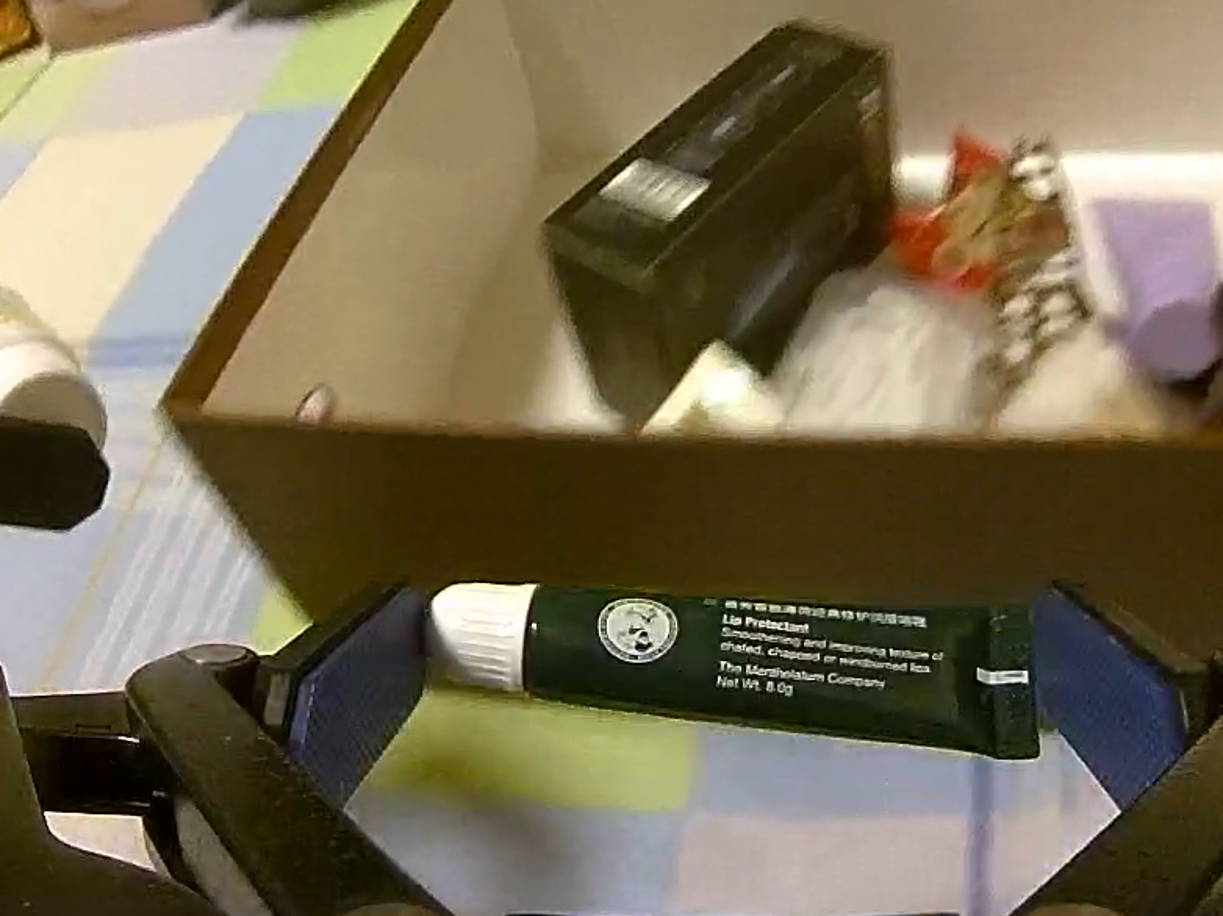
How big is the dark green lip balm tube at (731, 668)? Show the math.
Real span ≈ 7.2 cm
Endpoints: (435, 656), (1031, 682)
Span in the image = sqrt((1031 - 435)^2 + (682 - 656)^2) = 597 px
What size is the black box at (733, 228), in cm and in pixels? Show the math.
Real span ≈ 13.2 cm
Endpoints: (585, 354), (889, 97)
Span in the image = sqrt((889 - 585)^2 + (354 - 97)^2) = 398 px
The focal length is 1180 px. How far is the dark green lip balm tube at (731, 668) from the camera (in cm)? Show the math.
Distance from the camera = focal length * real span / span in the image = 1180 * 7.2 / 597 = 14.2 cm
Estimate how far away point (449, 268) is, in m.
0.398
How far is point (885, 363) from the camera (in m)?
0.351
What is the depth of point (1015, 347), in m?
0.344
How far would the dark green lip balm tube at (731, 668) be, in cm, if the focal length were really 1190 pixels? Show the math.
Distance from the camera = focal length * real span / span in the image = 1190 * 7.2 / 597 = 14.4 cm
